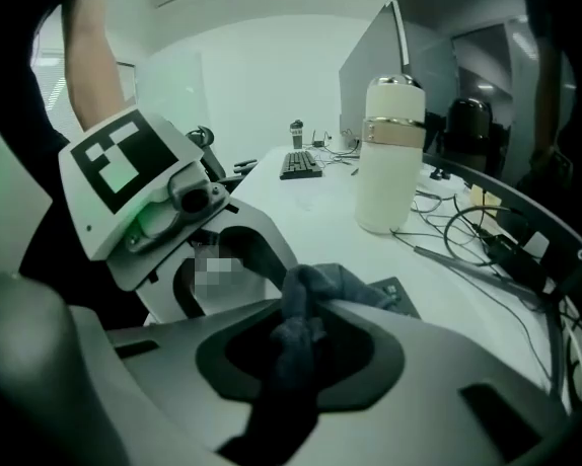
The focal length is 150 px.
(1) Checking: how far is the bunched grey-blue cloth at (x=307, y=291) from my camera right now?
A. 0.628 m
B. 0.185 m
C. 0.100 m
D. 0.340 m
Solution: C. 0.100 m
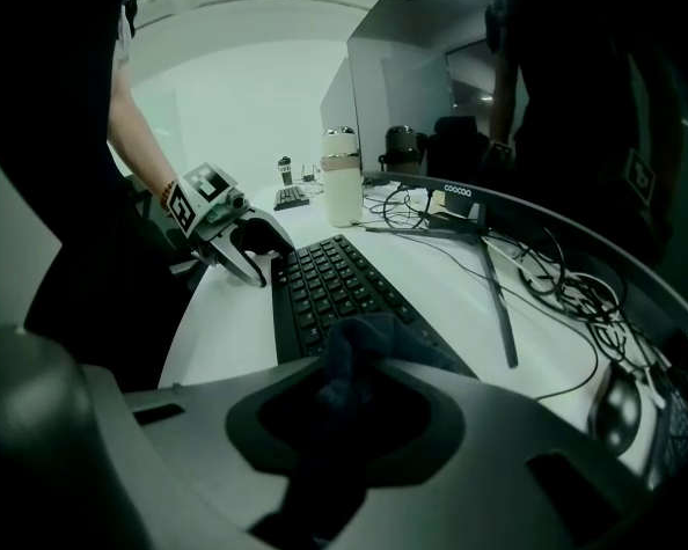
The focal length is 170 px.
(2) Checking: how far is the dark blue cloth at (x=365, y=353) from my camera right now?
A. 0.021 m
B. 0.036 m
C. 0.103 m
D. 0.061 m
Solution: C. 0.103 m
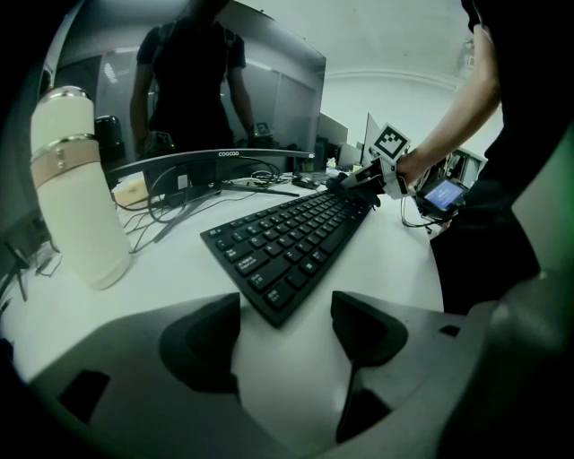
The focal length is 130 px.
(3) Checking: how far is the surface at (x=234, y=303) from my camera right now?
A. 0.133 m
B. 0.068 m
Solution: B. 0.068 m
